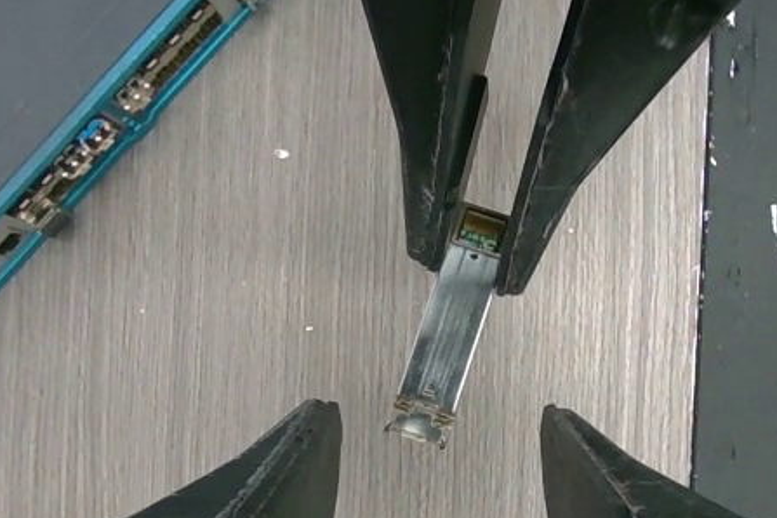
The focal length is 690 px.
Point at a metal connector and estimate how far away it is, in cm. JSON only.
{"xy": [449, 331], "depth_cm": 15.6}
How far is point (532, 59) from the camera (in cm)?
30.6
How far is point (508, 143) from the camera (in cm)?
30.6
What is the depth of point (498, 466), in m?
0.302
